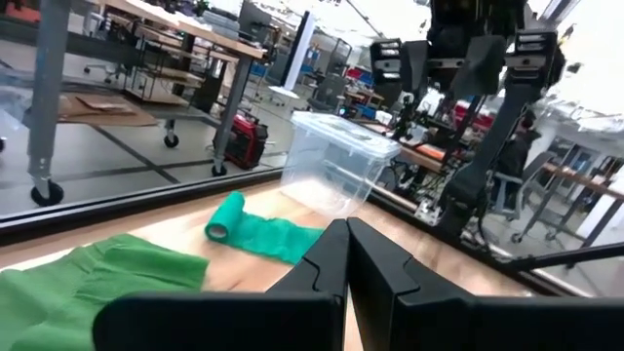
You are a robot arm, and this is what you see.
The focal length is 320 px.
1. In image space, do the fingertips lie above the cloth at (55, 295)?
yes
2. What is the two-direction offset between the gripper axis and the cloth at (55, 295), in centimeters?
left: 22.7 cm / down: 12.6 cm
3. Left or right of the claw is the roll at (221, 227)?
left
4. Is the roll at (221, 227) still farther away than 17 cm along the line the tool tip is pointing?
yes
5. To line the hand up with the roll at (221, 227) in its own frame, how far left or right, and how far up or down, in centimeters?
left: 13.5 cm / down: 15.2 cm
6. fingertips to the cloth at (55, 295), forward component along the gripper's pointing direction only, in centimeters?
11.4 cm
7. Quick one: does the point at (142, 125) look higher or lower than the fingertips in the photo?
higher
